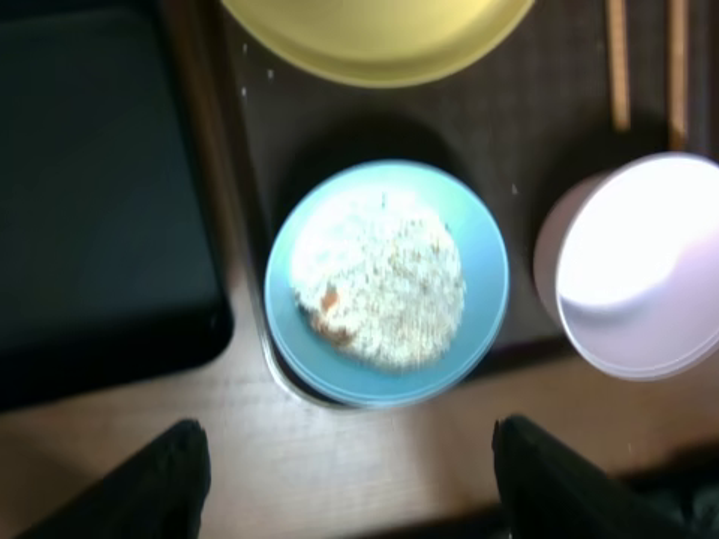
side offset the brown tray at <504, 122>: right by 0.088 m
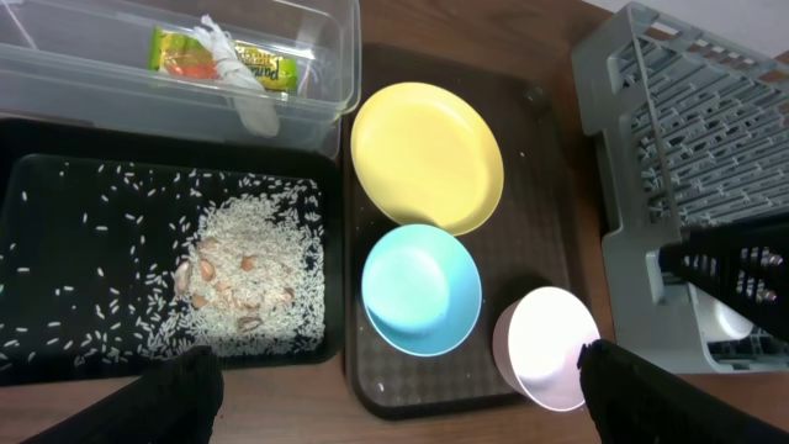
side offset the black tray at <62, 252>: left by 0.260 m
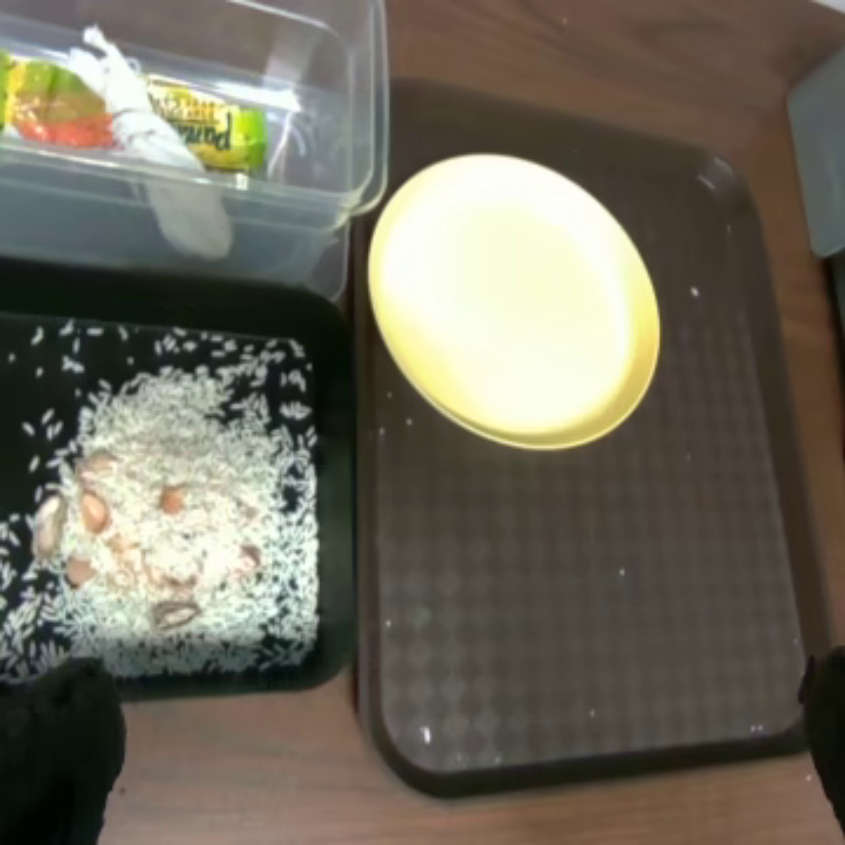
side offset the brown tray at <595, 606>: right by 0.077 m
